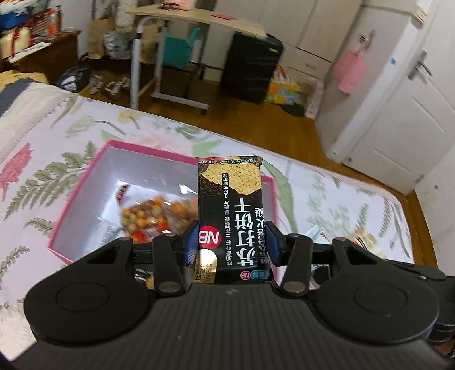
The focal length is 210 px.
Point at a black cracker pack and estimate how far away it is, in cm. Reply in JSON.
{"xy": [233, 255], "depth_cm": 14.0}
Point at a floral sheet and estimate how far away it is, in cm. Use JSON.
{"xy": [49, 156], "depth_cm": 36.7}
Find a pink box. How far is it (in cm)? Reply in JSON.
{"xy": [169, 174], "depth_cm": 35.8}
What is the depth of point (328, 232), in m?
0.428
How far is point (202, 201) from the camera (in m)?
0.161
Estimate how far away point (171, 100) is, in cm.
130.8
